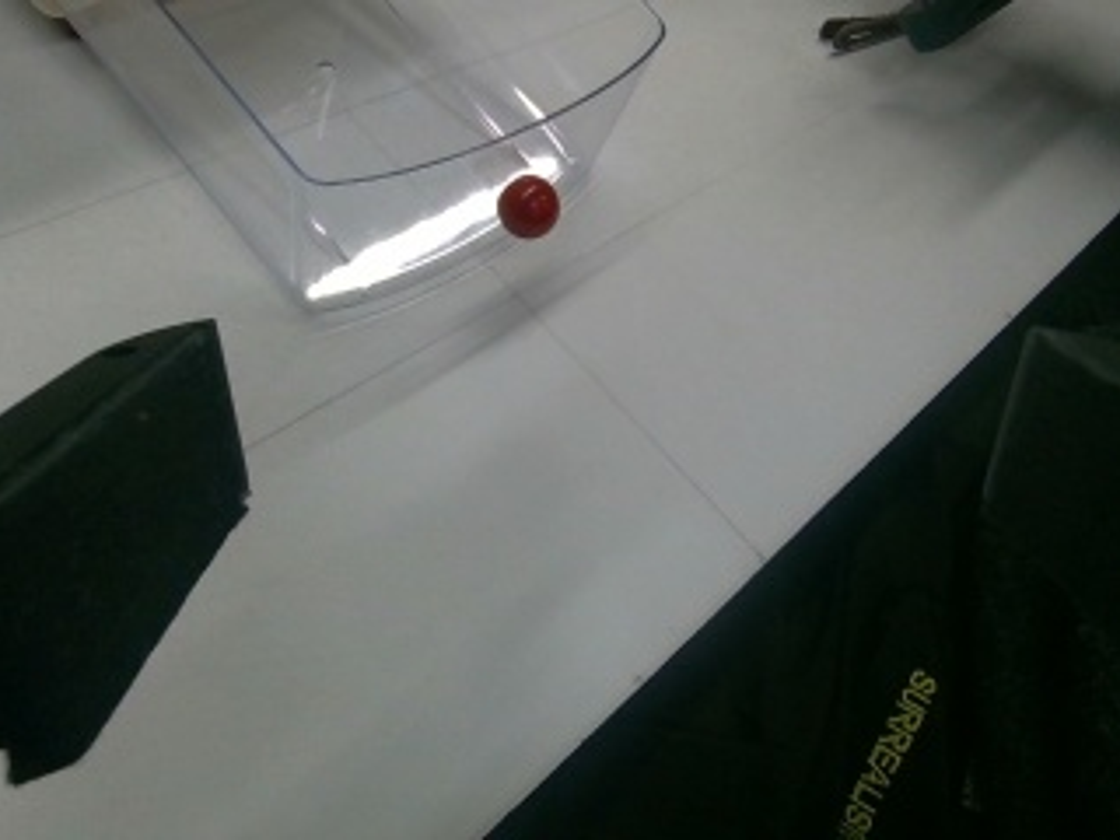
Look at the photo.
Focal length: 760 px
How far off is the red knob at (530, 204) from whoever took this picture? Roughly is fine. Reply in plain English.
The range from the camera to the red knob at (530, 204) is 20 cm.
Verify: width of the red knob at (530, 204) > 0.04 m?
no
